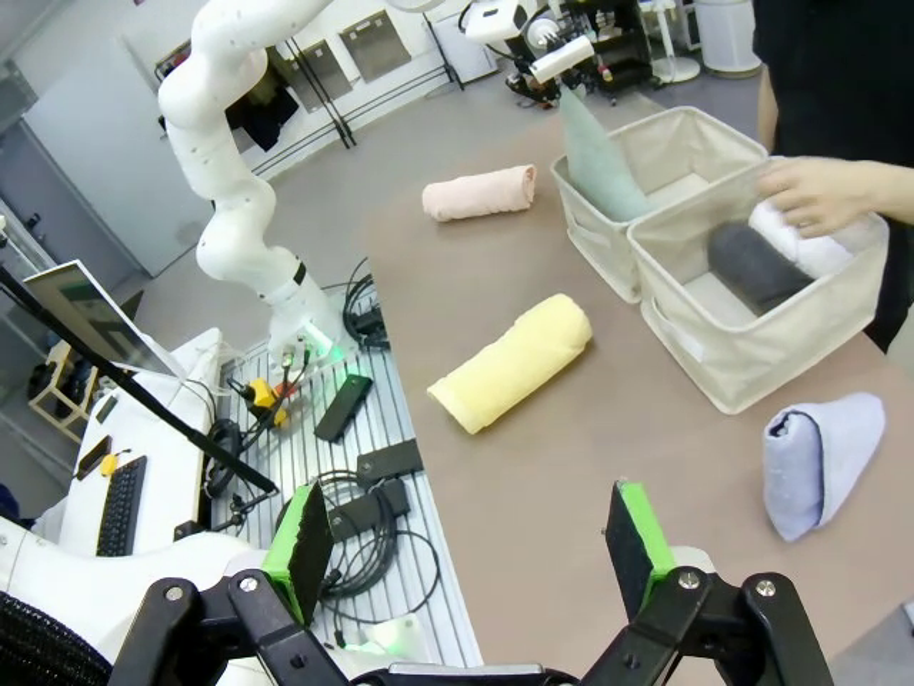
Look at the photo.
If the pink roll stays put and the monitor is nudged so they touch, which way is the monitor nudged, left or right, as the camera sees it?
Right.

If the picture were gradually cropped from its left side, which of the monitor or the pink roll would survive longer?
The pink roll.

Would a small pan to the left move the keyboard at pixel [124, 489] closer to the edge of the picture?
No.

